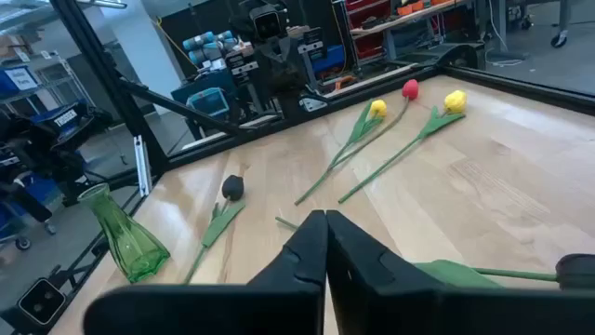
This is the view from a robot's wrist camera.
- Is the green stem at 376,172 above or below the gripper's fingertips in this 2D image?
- Above.
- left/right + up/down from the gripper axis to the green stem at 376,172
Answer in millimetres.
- Right: 101 mm / down: 100 mm.
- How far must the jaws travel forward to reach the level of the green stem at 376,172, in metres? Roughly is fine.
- 0.31 m.
